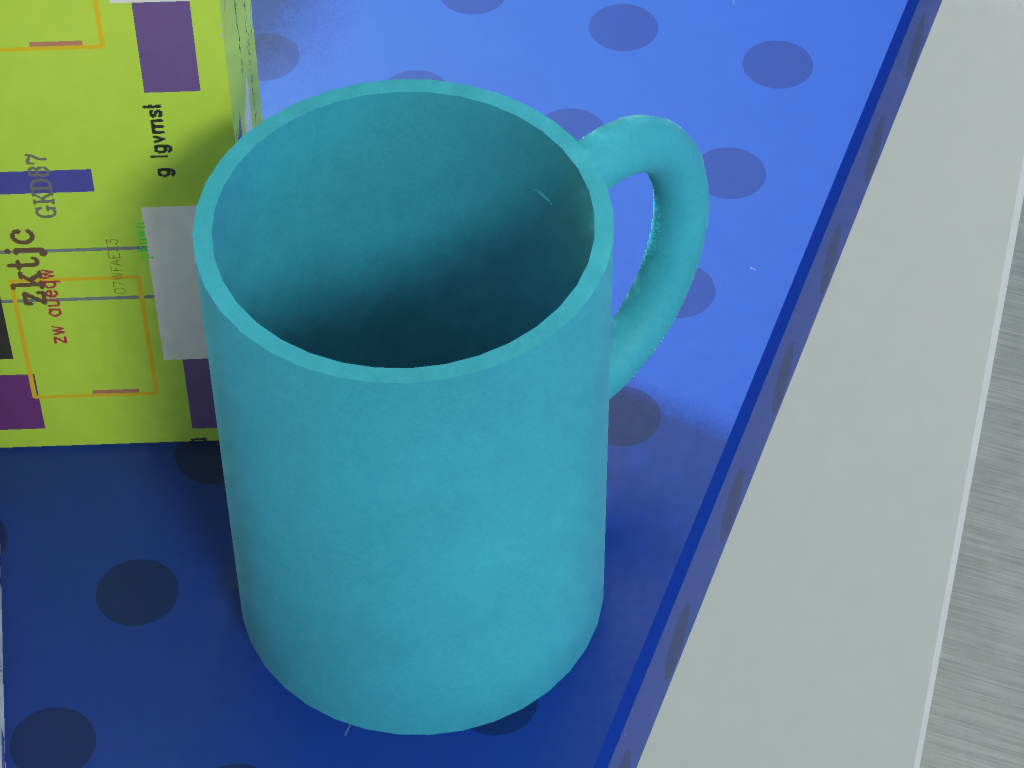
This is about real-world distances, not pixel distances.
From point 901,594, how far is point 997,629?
432 mm

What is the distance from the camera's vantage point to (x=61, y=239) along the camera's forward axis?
1.644 feet

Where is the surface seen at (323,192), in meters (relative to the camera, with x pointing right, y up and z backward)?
(-0.032, 0.032, -0.483)

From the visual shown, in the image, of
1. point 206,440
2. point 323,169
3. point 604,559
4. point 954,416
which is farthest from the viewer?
point 954,416

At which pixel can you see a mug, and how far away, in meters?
[434,476], 0.447 meters

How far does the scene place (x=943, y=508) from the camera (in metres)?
1.01

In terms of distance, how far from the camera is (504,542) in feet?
1.53

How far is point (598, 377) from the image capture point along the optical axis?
1.513 ft

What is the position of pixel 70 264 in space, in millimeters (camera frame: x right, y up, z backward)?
(-78, 21, -506)

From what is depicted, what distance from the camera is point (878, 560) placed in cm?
104.5

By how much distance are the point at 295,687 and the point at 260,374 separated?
84mm

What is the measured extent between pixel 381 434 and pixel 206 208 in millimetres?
48

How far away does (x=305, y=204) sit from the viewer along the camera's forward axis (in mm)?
483

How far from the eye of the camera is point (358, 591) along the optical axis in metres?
0.47

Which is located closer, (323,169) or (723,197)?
(323,169)

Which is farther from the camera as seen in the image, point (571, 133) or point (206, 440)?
point (571, 133)

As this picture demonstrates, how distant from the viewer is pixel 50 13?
0.46 meters

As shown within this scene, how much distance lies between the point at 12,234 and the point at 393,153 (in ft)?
0.23
